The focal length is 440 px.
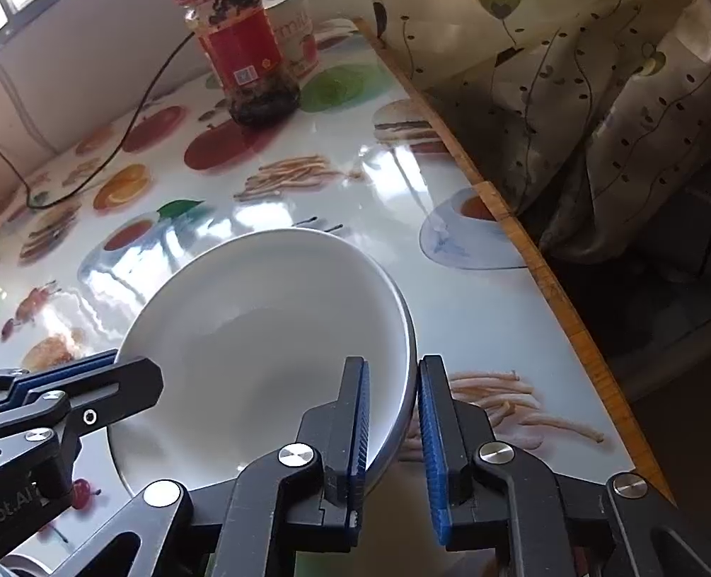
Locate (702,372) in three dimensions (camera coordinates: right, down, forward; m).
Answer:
(0.474, 0.128, 0.453)

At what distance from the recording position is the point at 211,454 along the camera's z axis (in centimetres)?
14.6

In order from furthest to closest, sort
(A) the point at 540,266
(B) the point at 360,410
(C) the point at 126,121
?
(C) the point at 126,121
(A) the point at 540,266
(B) the point at 360,410

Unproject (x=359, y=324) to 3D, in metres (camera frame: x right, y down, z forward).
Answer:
(0.001, 0.012, 0.143)

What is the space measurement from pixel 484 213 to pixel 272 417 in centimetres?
14.3

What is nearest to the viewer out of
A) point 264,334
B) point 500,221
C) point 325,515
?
point 325,515

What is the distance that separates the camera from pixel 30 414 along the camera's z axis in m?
0.086

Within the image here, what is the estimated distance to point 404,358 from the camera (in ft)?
0.386

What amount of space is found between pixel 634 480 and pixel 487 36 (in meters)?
0.392

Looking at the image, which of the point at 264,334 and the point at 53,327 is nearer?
the point at 264,334

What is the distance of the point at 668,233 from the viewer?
0.408 meters

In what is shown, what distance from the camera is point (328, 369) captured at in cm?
15.3

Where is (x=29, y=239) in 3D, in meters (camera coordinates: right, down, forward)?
(-0.363, -0.046, 0.381)

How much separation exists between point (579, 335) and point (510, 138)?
0.286m

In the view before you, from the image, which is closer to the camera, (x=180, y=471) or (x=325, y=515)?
(x=325, y=515)

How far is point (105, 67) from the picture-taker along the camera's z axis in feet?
1.504

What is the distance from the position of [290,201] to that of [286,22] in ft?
0.654

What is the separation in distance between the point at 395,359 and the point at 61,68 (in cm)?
60.9

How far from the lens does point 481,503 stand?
7.1 centimetres

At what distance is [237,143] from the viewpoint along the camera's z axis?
34.2 cm

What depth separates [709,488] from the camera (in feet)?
1.215

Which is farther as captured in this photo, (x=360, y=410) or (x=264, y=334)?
(x=264, y=334)

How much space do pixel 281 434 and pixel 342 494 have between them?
84 millimetres
